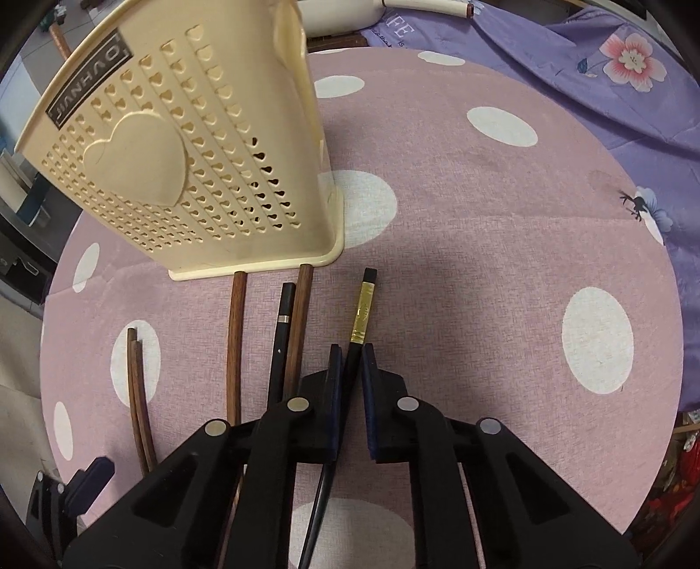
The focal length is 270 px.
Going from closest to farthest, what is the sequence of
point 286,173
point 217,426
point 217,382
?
point 217,426 → point 286,173 → point 217,382

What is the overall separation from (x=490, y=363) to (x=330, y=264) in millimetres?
103

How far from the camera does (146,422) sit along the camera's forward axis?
4.94 inches

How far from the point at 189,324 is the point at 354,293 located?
0.110 m

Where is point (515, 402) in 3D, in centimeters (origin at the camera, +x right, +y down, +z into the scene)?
(8.3, 6.0, 10.6)

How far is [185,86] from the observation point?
0.050m

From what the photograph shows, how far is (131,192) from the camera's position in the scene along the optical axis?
0.085 metres

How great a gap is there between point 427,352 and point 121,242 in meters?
0.299

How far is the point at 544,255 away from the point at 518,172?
0.075m

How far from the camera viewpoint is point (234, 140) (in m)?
0.074

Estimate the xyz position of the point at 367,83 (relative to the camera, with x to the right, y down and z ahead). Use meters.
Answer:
(0.021, -0.231, 0.250)

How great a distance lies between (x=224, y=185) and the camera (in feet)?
0.311

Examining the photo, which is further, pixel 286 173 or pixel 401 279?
pixel 401 279

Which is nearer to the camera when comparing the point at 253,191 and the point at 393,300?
the point at 253,191

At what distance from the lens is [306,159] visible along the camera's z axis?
92 mm

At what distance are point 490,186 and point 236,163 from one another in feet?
0.530

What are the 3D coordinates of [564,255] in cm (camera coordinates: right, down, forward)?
(13.9, -1.7, 13.2)

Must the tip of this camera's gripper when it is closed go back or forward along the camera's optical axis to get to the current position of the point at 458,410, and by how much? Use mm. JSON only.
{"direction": "back", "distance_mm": 19}

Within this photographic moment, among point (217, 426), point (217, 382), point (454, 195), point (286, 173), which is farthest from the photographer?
point (454, 195)

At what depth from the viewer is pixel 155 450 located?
117 mm

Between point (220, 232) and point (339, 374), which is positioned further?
point (220, 232)

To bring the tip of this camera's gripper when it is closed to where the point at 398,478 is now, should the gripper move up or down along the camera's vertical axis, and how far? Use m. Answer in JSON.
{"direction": "down", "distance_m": 0.056}

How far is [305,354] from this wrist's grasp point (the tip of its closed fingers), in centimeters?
2.4

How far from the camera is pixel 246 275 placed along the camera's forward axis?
6.21 inches

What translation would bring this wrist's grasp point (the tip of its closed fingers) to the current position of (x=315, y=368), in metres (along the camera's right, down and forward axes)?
(-0.018, 0.007, 0.001)

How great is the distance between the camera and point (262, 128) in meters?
0.072

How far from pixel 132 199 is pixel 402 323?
147 millimetres
